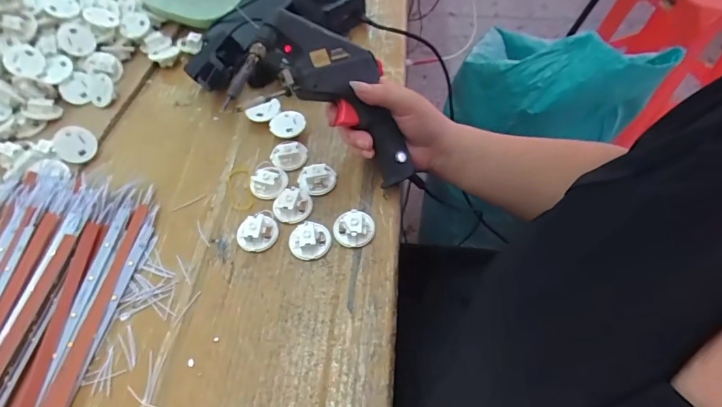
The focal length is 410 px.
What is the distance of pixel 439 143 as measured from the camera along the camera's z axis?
0.407 m

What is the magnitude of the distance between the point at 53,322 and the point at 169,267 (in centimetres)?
9.7

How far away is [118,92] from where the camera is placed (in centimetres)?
51.2

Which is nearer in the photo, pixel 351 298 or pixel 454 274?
pixel 351 298

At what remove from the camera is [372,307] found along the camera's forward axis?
0.355 m

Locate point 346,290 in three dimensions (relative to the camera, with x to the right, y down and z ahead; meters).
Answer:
(-0.013, 0.077, 0.366)

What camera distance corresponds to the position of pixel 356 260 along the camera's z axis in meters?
0.380

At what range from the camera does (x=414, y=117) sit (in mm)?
387

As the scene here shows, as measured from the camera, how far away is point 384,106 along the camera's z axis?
38.2 centimetres

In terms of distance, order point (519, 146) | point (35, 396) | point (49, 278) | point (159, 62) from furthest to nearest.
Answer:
point (159, 62)
point (519, 146)
point (49, 278)
point (35, 396)

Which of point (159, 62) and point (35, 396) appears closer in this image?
point (35, 396)

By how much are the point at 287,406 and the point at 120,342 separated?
15.6 cm

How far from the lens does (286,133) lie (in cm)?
45.3

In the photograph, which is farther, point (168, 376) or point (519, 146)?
point (519, 146)

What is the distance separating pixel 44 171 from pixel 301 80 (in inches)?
11.29

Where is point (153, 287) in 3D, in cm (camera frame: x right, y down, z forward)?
(-18.7, 7.6, 37.2)

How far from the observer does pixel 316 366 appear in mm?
332

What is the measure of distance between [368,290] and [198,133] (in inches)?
11.05

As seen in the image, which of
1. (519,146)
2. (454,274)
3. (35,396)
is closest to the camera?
(35,396)

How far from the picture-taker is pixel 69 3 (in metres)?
0.521

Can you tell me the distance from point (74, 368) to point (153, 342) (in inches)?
2.40

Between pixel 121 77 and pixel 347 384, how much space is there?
1.520ft

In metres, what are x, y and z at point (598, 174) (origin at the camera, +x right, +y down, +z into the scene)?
(0.149, -0.018, 0.257)
